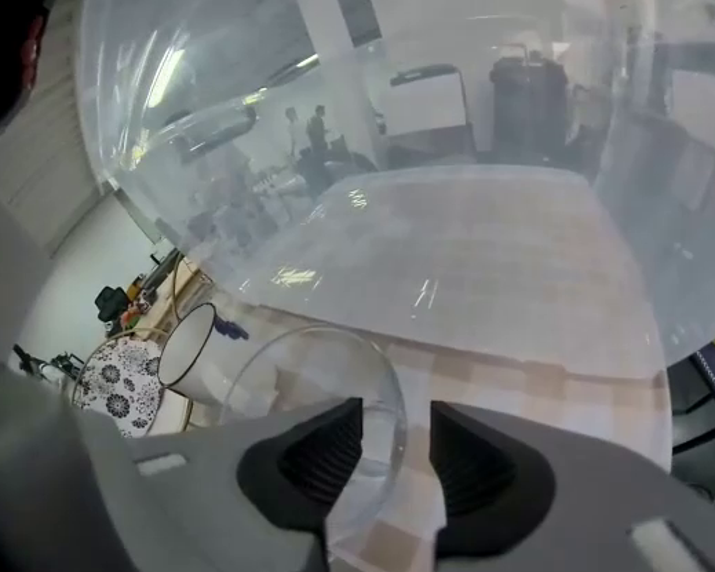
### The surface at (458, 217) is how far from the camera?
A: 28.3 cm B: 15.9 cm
A

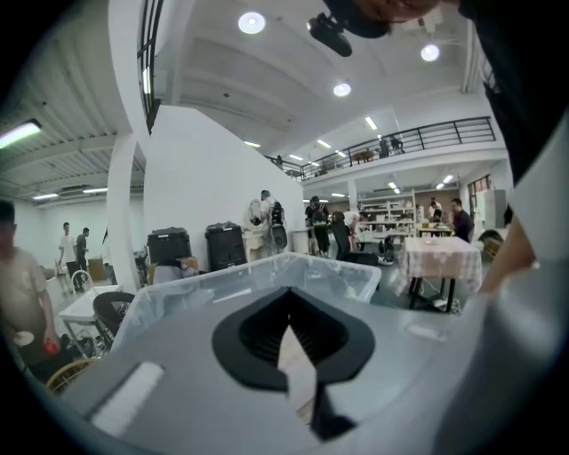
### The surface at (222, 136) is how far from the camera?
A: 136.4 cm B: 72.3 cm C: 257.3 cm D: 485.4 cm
C

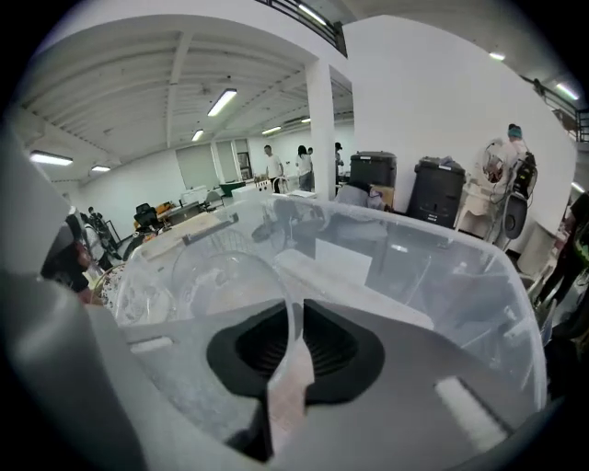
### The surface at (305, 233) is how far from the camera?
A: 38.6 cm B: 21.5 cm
A

